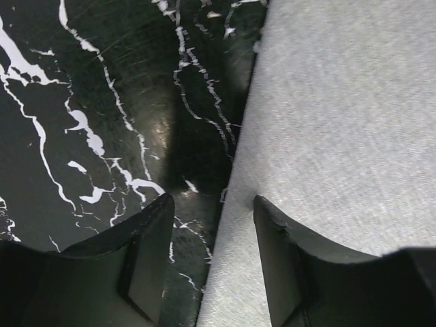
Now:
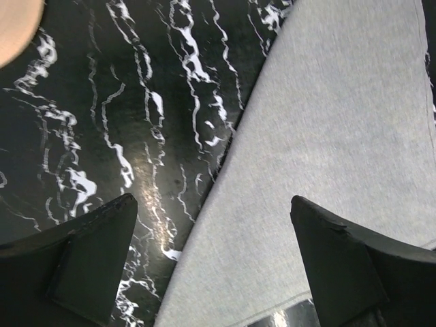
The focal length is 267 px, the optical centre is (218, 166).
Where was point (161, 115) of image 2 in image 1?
out of view
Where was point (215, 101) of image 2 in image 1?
[74, 122]
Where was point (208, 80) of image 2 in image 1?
[42, 80]
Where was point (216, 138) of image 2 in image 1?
[97, 190]
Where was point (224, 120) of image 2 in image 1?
[102, 155]
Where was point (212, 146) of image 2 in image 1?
[93, 203]
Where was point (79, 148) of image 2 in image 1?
out of view
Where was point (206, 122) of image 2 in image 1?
[69, 163]
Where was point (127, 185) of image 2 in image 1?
out of view
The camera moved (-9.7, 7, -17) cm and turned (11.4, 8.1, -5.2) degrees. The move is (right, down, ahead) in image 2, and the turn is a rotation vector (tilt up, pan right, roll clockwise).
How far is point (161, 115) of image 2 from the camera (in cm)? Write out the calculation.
Same point in image 1: out of view, so can't triangulate
Depth by eye ~ 30.5 cm
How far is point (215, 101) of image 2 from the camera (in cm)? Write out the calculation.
Same point in image 1: (74, 122)
Lens distortion: small
Corrected for the turn = (74, 122) rotated by (-11.4, -8.1, 5.2) degrees = (27, 158)
Disparity in x = 27 - 215 = -188 px
Pixels from centre = 27 - 218 = -191 px
Depth = (focal length * move right - pixels from centre * move ahead) / disparity = (267 * (-9.7) - (-191) * (-17)) / (-188) = (-2589.9 - 3247) / (-188) = -5836.9 / (-188) = 31.0 cm
